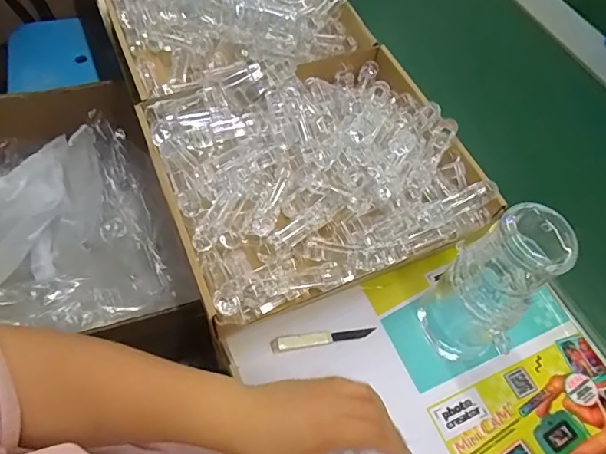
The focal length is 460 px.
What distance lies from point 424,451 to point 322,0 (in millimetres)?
545

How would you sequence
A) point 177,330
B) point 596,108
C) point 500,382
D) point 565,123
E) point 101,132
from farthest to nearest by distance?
point 565,123, point 596,108, point 101,132, point 177,330, point 500,382

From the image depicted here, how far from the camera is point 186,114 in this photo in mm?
496

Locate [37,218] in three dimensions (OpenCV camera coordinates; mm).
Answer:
(-378, -13, 654)

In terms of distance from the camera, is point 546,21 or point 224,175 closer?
point 224,175

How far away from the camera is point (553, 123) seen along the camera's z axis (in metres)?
1.03

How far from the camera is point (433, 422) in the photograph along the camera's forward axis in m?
0.41

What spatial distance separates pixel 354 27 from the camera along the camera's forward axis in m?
0.65

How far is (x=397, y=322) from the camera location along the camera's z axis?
0.46 meters

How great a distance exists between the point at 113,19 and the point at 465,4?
81.8 cm

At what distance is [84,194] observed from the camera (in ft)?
2.16

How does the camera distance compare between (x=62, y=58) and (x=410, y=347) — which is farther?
(x=62, y=58)

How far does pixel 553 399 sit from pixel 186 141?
17.25 inches

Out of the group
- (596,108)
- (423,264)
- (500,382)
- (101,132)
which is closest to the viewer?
(500,382)

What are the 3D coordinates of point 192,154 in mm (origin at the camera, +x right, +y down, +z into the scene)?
(-118, -78, 492)

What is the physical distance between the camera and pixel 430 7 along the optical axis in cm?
112.3

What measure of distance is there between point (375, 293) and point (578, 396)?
0.679ft

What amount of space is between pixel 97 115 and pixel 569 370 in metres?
0.77

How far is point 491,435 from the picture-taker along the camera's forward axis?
407mm

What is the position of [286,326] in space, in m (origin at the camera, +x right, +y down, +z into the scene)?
(-0.016, 0.096, 0.444)

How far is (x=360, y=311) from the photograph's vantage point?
0.46 meters

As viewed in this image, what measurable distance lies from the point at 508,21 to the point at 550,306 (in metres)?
0.82
